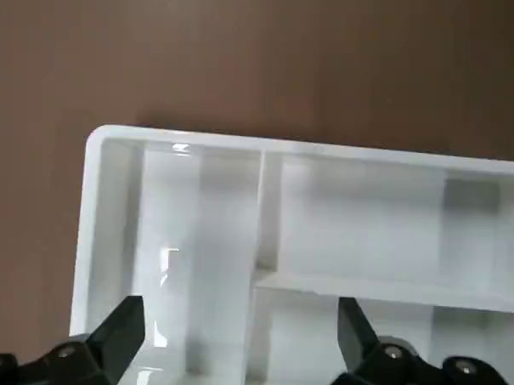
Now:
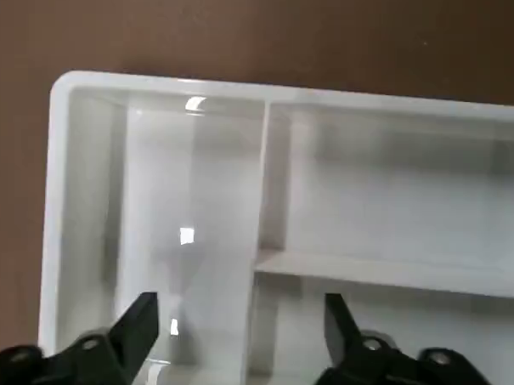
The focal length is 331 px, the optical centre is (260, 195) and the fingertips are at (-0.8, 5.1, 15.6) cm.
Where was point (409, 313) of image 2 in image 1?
[385, 323]
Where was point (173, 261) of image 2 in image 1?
[179, 279]
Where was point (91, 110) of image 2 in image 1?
[116, 153]
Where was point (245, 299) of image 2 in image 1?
[244, 313]
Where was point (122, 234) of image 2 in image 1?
[137, 256]
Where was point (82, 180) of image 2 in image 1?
[107, 211]
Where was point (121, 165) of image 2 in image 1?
[137, 197]
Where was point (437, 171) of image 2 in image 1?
[408, 206]
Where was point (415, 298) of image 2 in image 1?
[389, 310]
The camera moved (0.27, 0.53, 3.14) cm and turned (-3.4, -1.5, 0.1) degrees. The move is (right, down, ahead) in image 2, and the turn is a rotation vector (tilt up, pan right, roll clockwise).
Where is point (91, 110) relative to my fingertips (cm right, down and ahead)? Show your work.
Same point in image 1: (116, 153)
Lens distortion: small
Without the rotation = (116, 153) rotated by (3.4, 1.5, -0.1) degrees = (125, 134)
Parallax in x = 125 - 91 = 34 px
Pixels from centre = 125 - 260 = -135 px
Depth = (focal length * move right - pixels from centre * move ahead) / parallax = (331 * 0.27 - (-135) * 3.14) / 34 = (89.37 - (-423.9)) / 34 = 513.27 / 34 = 15.1 cm
Right of the camera = (x - centre x) * depth / focal length = (91 - 260) * 15.1 / 331 = -7.7 cm
Down from the camera = (y - centre y) * depth / focal length = (110 - 195) * 15.1 / 331 = -3.9 cm
From the fingertips = (right, down, depth) - fingertips = (-7.7, -3.9, 15.1) - (-0.8, 5.1, 15.6) = (-6.9, -9.0, -0.5) cm
Between the fingers? no
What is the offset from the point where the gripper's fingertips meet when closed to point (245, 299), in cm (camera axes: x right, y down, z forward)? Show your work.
Same point in image 1: (244, 313)
Lens distortion: small
Without the rotation = (244, 313) rotated by (3.4, 1.5, -0.1) degrees = (253, 291)
Parallax in x = 253 - 245 = 8 px, too small to triangulate
Depth by eye: about 16.6 cm
Right of the camera = (x - centre x) * depth / focal length = (245 - 260) * 16.6 / 331 = -0.8 cm
Down from the camera = (y - centre y) * depth / focal length = (299 - 195) * 16.6 / 331 = 5.2 cm
From the fingertips = (right, down, depth) - fingertips = (-0.8, 5.2, 16.6) - (-0.8, 5.1, 15.6) = (0.0, 0.1, 1.0) cm
Between the fingers? maybe
